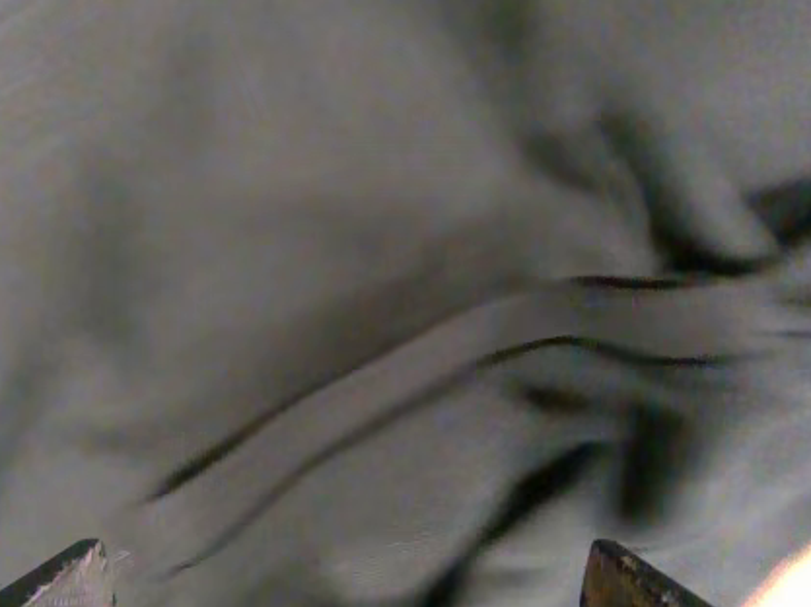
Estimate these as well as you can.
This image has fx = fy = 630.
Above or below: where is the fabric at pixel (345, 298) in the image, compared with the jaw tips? In the image, the fabric at pixel (345, 298) is above the jaw tips.
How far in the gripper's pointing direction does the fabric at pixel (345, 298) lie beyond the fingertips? The fabric at pixel (345, 298) is 75 millimeters ahead.
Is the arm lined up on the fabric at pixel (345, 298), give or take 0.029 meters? yes
